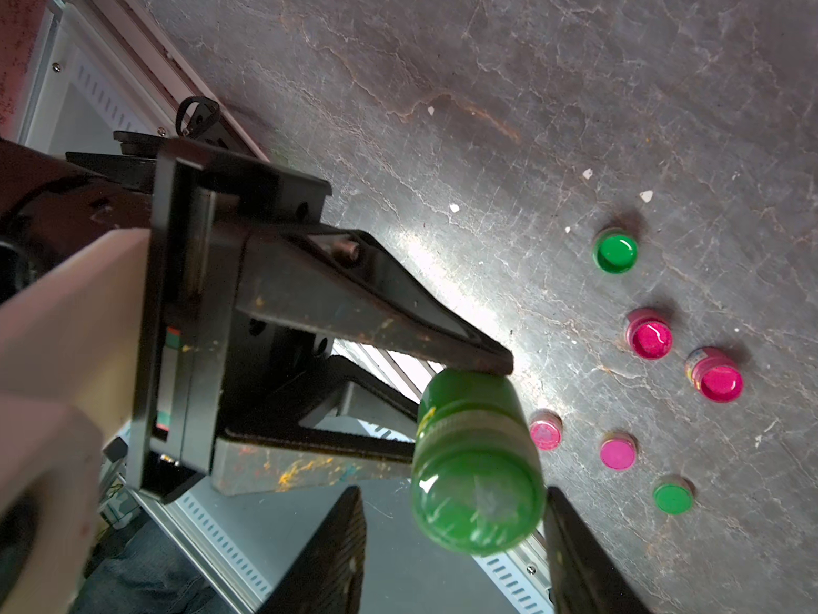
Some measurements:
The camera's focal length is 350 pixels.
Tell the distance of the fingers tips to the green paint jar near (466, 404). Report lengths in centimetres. 2.7 cm.
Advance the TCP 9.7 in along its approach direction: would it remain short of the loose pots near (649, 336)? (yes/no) No.
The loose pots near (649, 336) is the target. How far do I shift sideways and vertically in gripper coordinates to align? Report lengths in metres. 0.153 m right and 0.057 m down.
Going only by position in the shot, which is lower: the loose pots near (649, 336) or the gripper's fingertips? The gripper's fingertips.
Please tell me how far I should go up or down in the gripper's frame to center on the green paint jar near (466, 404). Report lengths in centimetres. 2.4 cm up.
